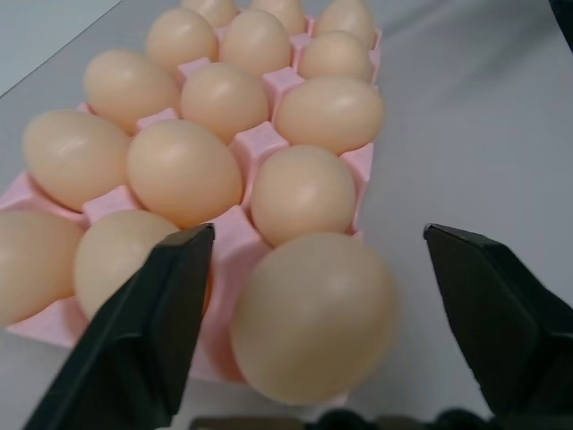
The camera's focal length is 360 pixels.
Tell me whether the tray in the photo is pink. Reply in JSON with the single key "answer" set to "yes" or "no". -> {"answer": "yes"}
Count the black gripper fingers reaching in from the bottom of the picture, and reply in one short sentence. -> There are two black gripper fingers.
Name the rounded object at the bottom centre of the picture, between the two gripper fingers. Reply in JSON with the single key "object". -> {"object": "egg"}
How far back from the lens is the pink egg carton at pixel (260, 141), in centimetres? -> 14.6
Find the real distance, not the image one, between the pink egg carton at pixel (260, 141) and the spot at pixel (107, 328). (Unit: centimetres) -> 10.1
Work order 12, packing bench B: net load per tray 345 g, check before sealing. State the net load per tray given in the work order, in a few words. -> 345 g per tray
